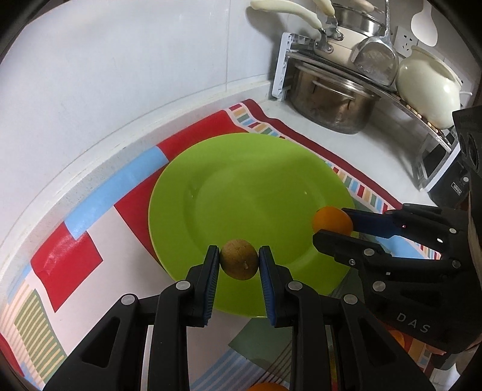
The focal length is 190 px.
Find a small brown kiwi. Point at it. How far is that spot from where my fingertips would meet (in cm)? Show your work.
Where the fingertips would meet: at (238, 252), depth ≈ 13.1 cm
Small brown kiwi: at (238, 263), depth ≈ 10.6 cm
Ahead = object depth - fingertip depth = 10.6 - 13.1 = -2.5 cm
Right of the fingertips ≈ 0.0 cm
Down from the fingertips ≈ 0.1 cm
Total distance = √(ahead² + right² + down²) = √((-2.5)² + 0.0² + 0.1²) = 2.5 cm
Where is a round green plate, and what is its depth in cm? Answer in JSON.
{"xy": [241, 180], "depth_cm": 20.9}
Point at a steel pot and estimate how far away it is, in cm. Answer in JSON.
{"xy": [328, 96], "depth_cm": 26.1}
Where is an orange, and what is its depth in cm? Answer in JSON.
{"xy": [331, 221], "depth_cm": 12.7}
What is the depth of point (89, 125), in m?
0.139
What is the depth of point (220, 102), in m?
0.263
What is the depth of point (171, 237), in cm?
15.2
